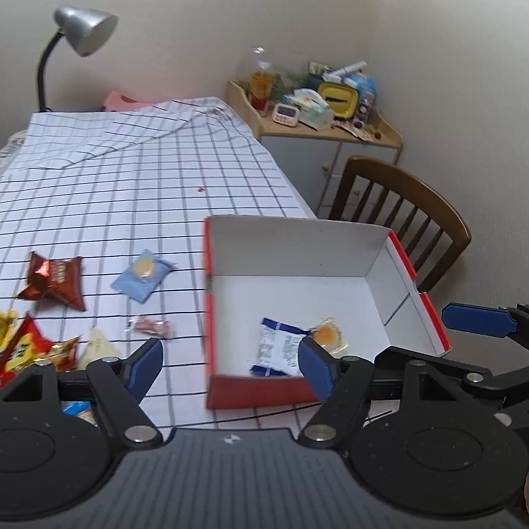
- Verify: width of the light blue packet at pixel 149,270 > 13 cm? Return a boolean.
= false
